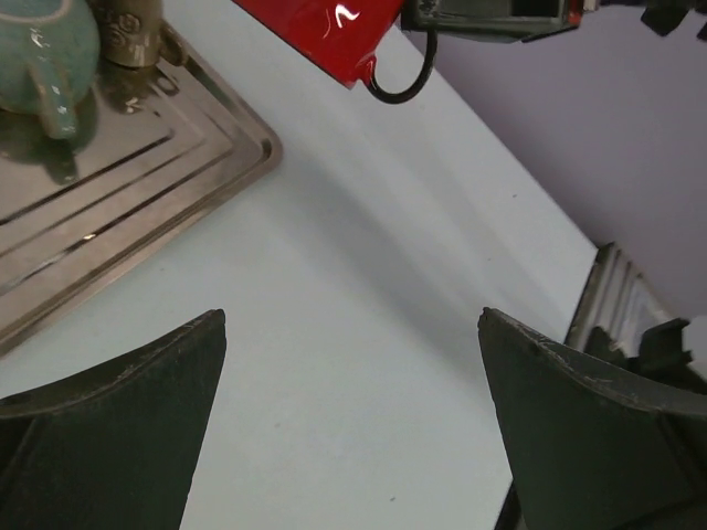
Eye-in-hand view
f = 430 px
Right now, the teal mug at (50, 43) is 33.2 cm from the gripper tips.
When the tray at (168, 144) and the small brown mug at (136, 38) are compared by distance to the fingertips, the closer is the tray.
The lateral shift required before the jaws line up with the red mug at (337, 33) is 0.8 cm to the left.
The photo places the red mug at (337, 33) at a depth of 22.2 cm.
